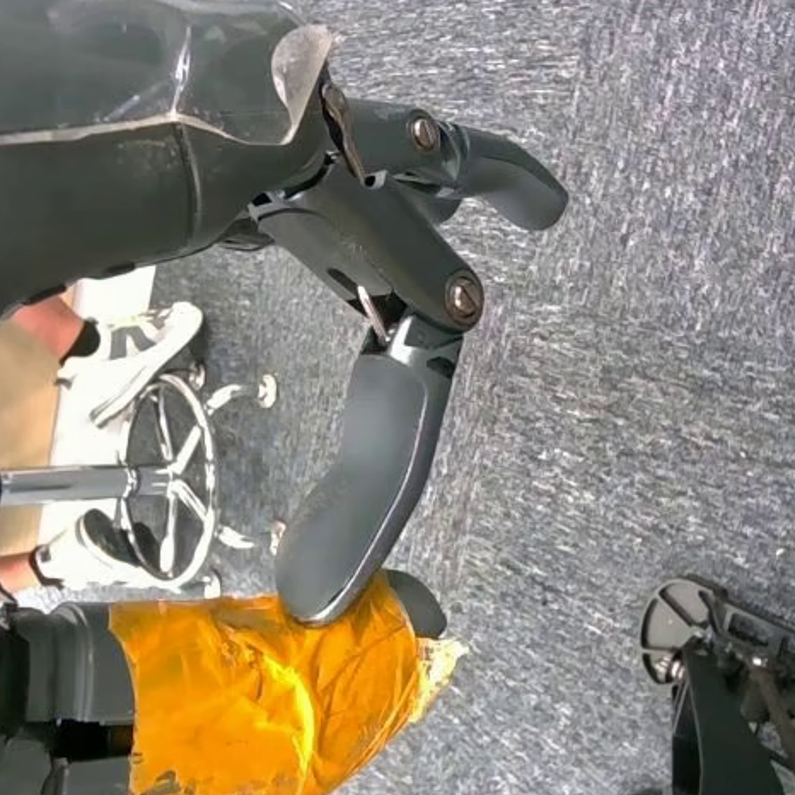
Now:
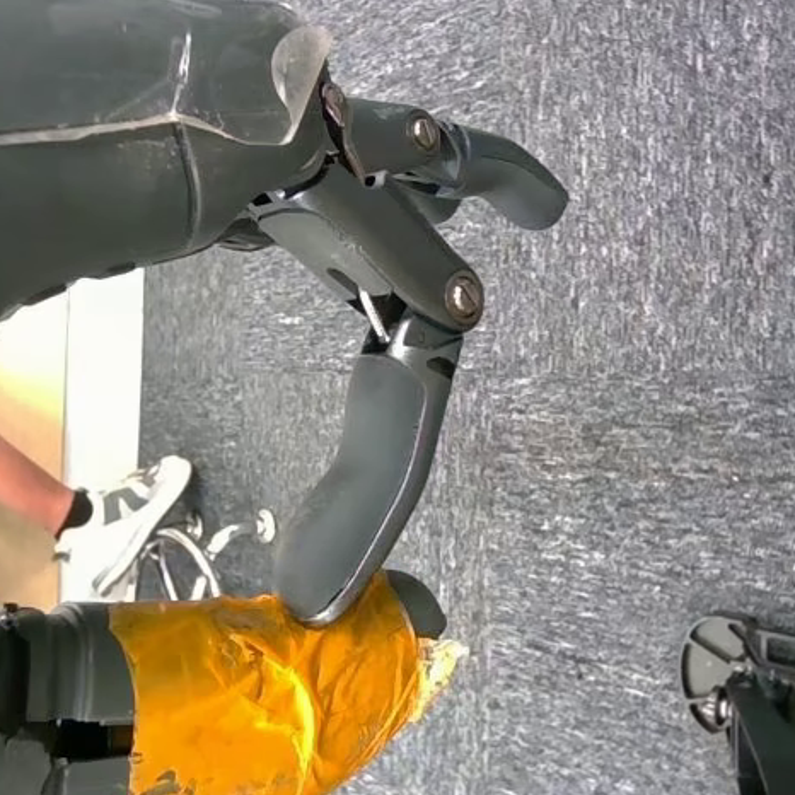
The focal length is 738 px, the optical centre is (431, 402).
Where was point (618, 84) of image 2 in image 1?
[726, 9]
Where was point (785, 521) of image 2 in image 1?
[781, 507]
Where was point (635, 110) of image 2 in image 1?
[739, 44]
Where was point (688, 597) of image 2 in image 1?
[666, 556]
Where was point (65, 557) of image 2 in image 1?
[67, 383]
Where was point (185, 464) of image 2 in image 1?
[196, 313]
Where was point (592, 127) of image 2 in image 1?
[688, 53]
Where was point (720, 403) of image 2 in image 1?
[747, 377]
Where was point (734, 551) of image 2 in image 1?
[722, 524]
